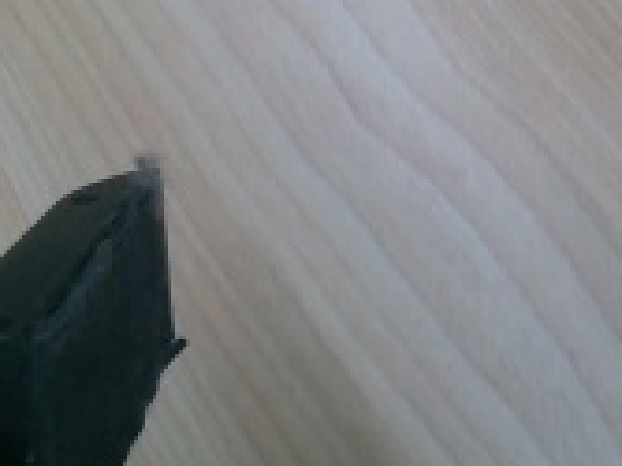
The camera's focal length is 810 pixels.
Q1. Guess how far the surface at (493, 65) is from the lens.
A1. 19.0 centimetres or so.

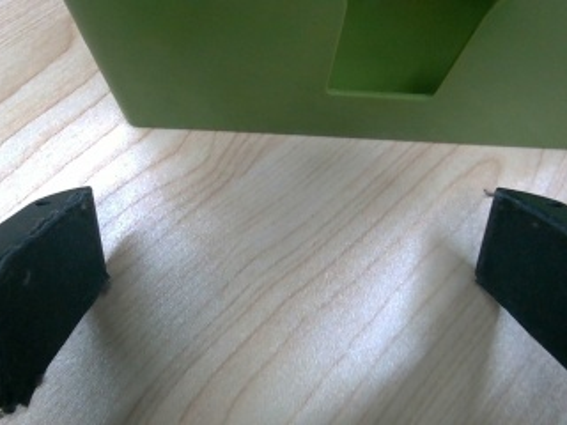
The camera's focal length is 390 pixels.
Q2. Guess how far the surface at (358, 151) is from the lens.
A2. 12.3 centimetres or so.

